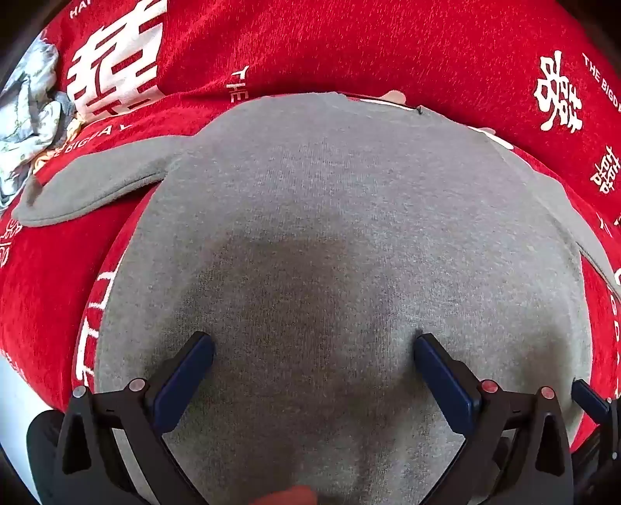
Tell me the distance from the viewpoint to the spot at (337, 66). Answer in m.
0.264
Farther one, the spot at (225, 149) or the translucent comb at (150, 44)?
not found
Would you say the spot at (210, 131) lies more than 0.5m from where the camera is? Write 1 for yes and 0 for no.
0
